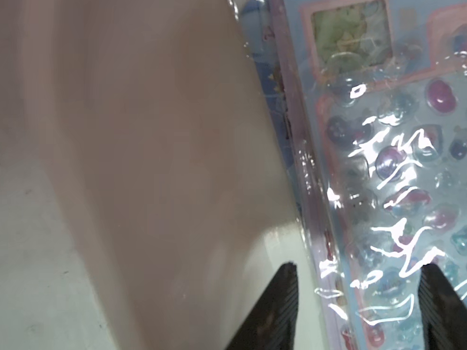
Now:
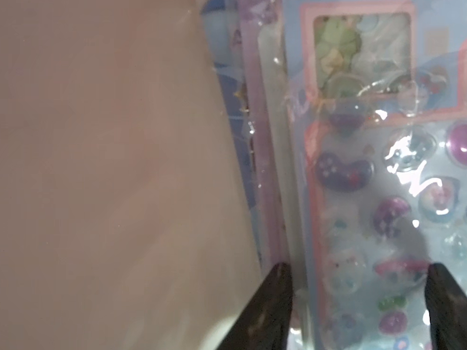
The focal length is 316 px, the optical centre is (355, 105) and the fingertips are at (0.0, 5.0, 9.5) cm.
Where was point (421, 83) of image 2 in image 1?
[400, 52]
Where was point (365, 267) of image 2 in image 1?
[375, 205]
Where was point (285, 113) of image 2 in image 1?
[302, 90]
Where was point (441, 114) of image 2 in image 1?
[419, 74]
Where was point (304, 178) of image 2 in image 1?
[319, 141]
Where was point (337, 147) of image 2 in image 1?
[342, 112]
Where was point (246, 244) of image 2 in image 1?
[287, 196]
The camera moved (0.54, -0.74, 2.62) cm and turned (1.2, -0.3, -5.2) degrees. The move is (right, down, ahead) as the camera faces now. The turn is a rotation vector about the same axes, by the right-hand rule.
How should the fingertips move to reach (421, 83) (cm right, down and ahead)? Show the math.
Match in image 1: (400, 52)
Lens distortion: small, but non-square pixels can throw off triangulation
Depth by eye ~ 9.5 cm
Right of the camera = (x - centre x) * depth / focal length = (421 - 355) * 9.5 / 316 = 2.0 cm
Down from the camera = (y - centre y) * depth / focal length = (83 - 105) * 9.5 / 316 = -0.7 cm
From the fingertips = (right, down, depth) - fingertips = (2.0, -0.7, 9.5) - (0.0, 5.0, 9.5) = (2.0, -5.7, 0.0) cm
Between the fingers? no
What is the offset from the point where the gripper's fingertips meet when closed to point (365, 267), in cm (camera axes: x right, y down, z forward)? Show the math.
Match in image 1: (375, 205)
Lens distortion: small
Without the rotation = (375, 205) rotated by (-1.2, 0.3, 5.2) degrees = (367, 214)
Shift in y = 214 - 267 = -53 px
Pixels from centre = 214 - 105 = 109 px
Depth = (focal length * move down - pixels from centre * move ahead) / shift = (316 * (-0.74) - 109 * 2.62) / (-53) = (-233.84 - 285.58) / (-53) = -519.42 / (-53) = 9.8 cm
Right of the camera ~ 0.3 cm
Down from the camera ~ 4.7 cm
From the fingertips = (right, down, depth) - fingertips = (0.3, 4.7, 9.8) - (0.0, 5.0, 9.5) = (0.3, -0.3, 0.3) cm
Between the fingers? yes
